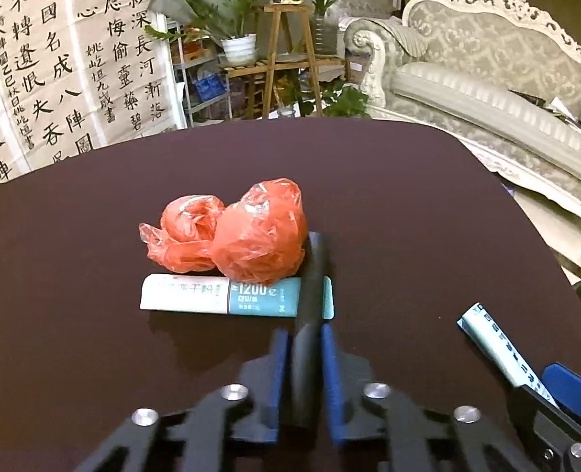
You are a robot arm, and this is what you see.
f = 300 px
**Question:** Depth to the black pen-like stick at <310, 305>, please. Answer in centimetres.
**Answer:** 12.7 cm.

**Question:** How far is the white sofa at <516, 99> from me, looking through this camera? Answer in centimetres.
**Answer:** 106.1 cm.

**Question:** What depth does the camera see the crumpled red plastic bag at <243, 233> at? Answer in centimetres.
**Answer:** 11.9 cm.

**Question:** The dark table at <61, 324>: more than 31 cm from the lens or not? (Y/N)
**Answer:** N.

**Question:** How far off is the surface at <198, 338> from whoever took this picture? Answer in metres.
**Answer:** 0.127 m.

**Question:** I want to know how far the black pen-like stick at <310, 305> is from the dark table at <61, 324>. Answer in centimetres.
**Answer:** 14.7 cm.

